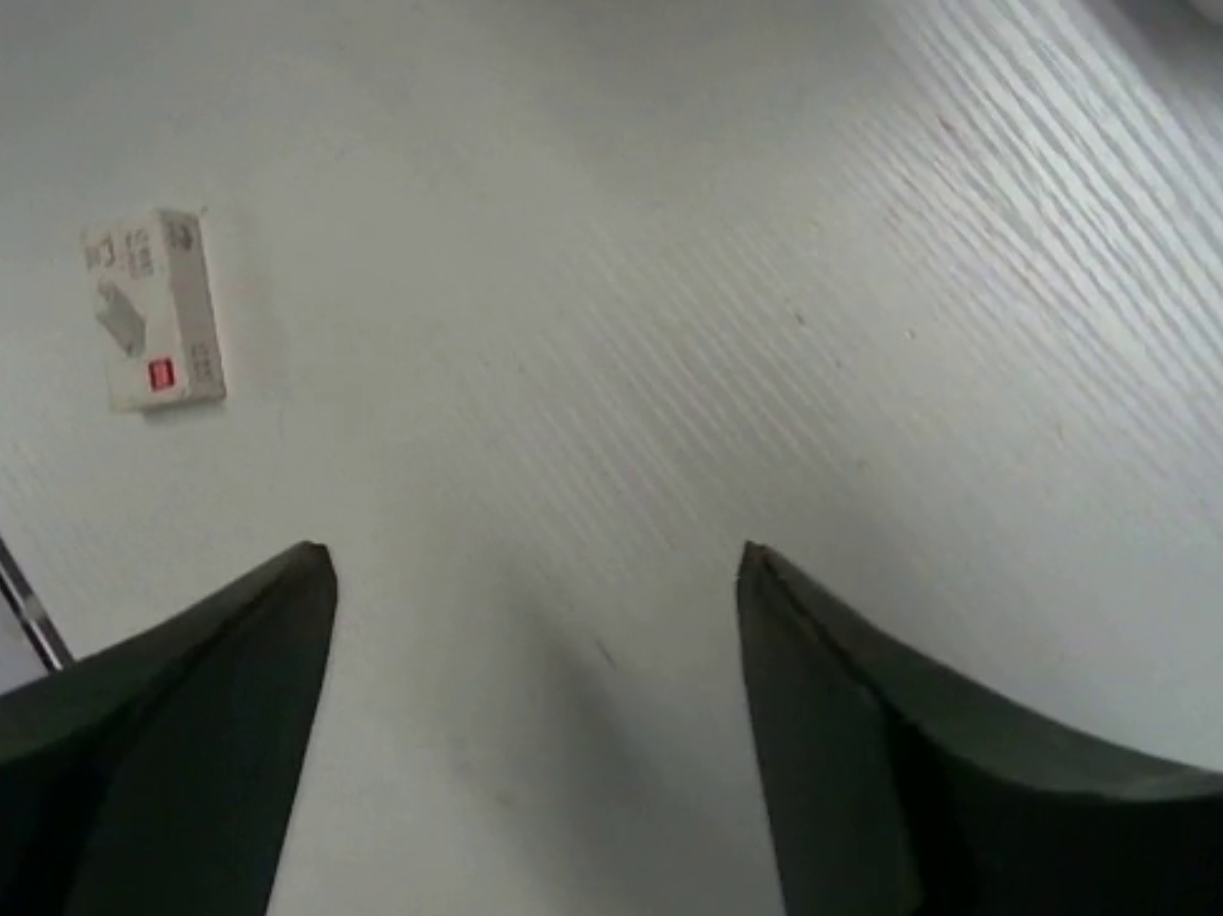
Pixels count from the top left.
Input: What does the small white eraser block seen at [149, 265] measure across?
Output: 0.033 m
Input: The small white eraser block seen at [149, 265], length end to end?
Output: 0.053 m
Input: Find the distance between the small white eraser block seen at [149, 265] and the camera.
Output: 0.279 m
